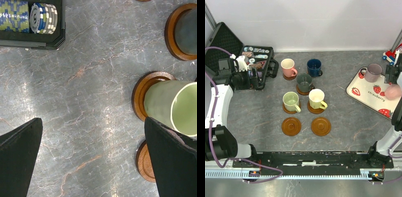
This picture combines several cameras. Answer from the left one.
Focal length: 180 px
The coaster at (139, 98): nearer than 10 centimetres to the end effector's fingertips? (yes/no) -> no
